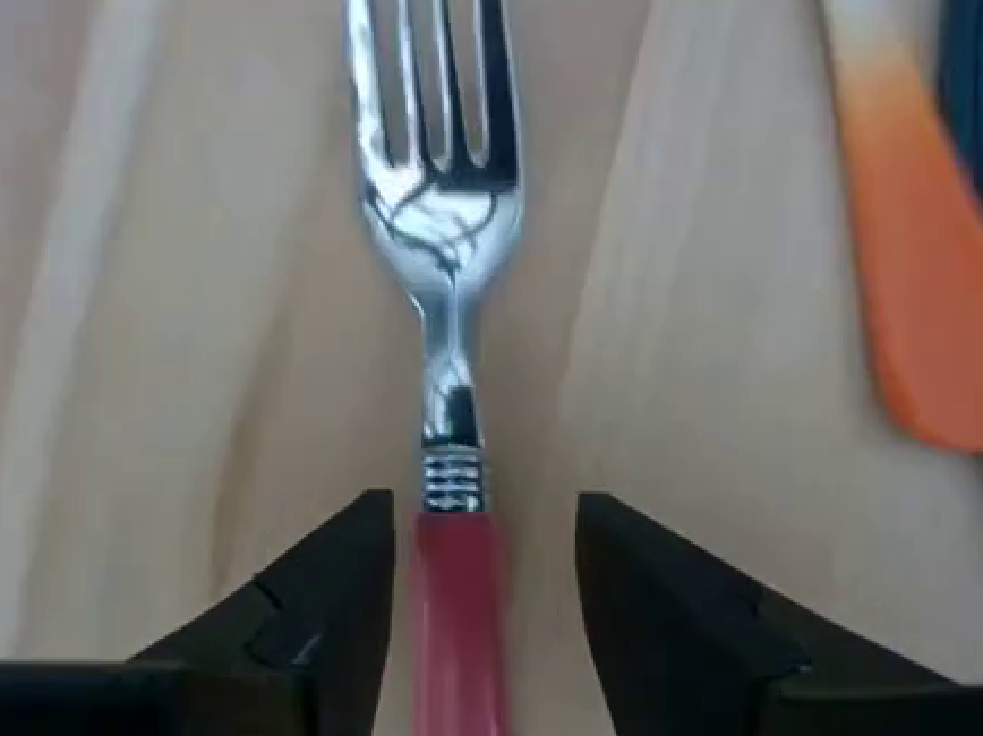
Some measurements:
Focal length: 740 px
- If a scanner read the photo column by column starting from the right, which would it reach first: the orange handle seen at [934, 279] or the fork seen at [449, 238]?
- the orange handle
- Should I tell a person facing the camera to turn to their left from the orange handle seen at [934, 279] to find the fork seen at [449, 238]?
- no
